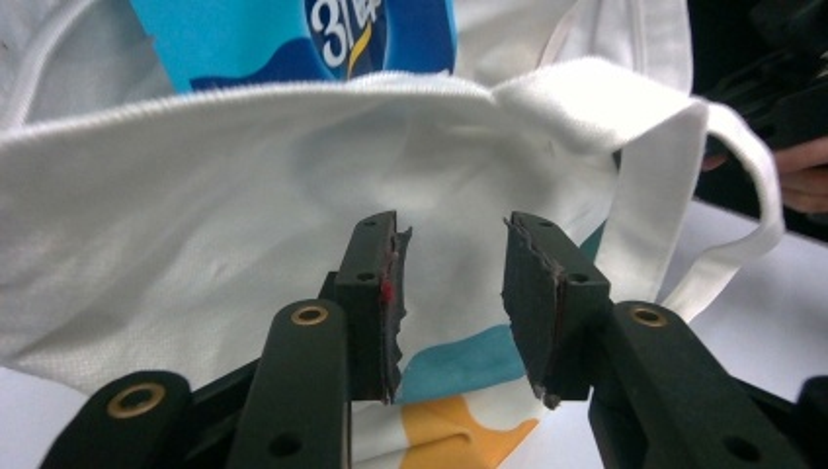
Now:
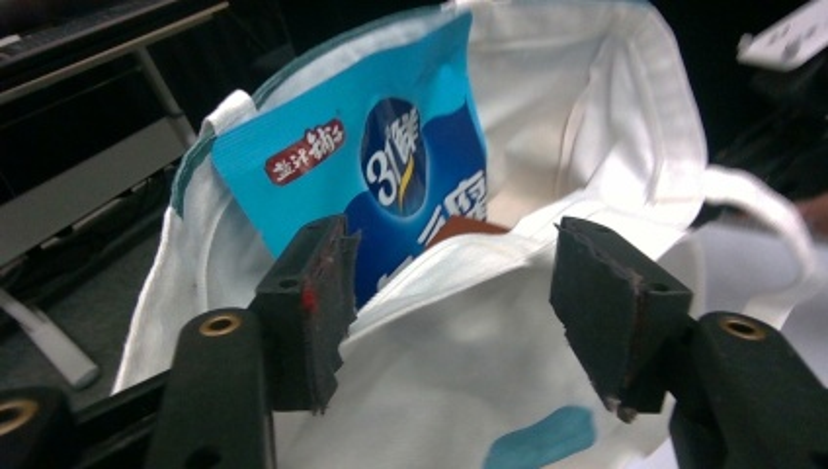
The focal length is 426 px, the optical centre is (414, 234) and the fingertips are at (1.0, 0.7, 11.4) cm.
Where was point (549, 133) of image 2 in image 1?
[526, 53]
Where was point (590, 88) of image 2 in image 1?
[577, 7]
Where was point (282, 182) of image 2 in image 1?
out of view
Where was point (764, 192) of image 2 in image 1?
[745, 129]
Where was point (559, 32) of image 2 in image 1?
out of view
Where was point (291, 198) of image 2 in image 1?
[203, 11]
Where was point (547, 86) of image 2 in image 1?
[533, 1]
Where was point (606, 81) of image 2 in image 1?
[596, 6]
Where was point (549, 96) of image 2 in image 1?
[533, 10]
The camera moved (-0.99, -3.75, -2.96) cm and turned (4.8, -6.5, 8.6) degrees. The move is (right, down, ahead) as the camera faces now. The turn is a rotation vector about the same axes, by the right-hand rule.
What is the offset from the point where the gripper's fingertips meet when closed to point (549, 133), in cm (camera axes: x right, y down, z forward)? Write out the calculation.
Same point in image 1: (526, 53)
Lens distortion: small
With the camera's turn undone = (526, 53) rotated by (-4.8, 6.5, -8.6) degrees = (548, 70)
Disparity in y = 70 - 133 = -63 px
Pixels from centre = 70 - 234 = -164 px
Depth = (focal length * move down - pixels from centre * move ahead) / disparity = (426 * (-3.75) - (-164) * (-2.96)) / (-63) = (-1597.5 - 485.44) / (-63) = -2082.94 / (-63) = 33.1 cm
Right of the camera ~ 10.6 cm
Down from the camera ~ -7.9 cm
From the fingertips = (right, down, depth) - fingertips = (10.6, -7.9, 33.1) - (1.0, 0.7, 11.4) = (9.6, -8.6, 21.7) cm
Is that point where the fingertips would close? no
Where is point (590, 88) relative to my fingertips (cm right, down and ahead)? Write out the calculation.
Same point in image 1: (577, 7)
Lens distortion: small
With the camera's turn undone = (577, 7) rotated by (-4.8, 6.5, -8.6) degrees = (592, 17)
Disparity in y = 17 - 88 = -71 px
Pixels from centre = 17 - 234 = -217 px
Depth = (focal length * move down - pixels from centre * move ahead) / disparity = (426 * (-3.75) - (-217) * (-2.96)) / (-71) = (-1597.5 - 642.32) / (-71) = -2239.82 / (-71) = 31.5 cm
Right of the camera ~ 13.2 cm
Down from the camera ~ -10.9 cm
From the fingertips = (right, down, depth) - fingertips = (13.2, -10.9, 31.5) - (1.0, 0.7, 11.4) = (12.2, -11.6, 20.1) cm
Is that point where the fingertips would close? no
